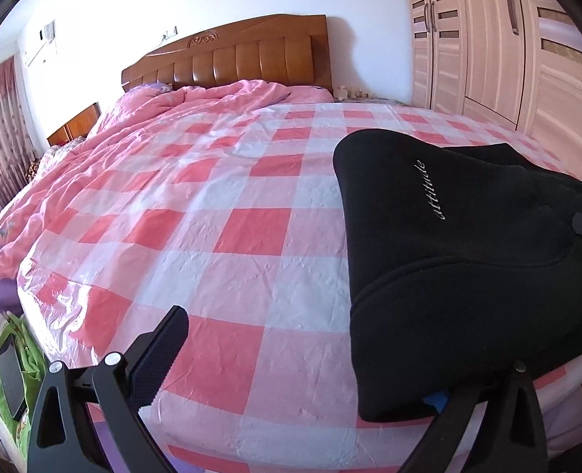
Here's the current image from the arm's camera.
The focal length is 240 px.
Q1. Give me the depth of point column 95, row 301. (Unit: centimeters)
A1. About 15.1 centimeters from the camera.

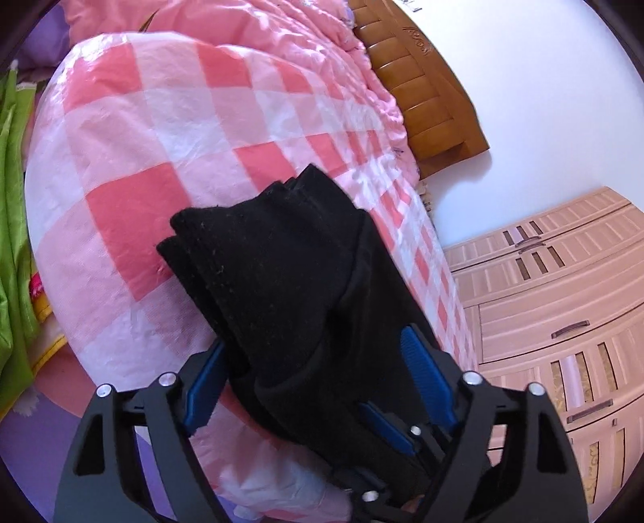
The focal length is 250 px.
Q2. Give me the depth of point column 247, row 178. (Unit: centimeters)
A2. About 16.0 centimeters from the camera.

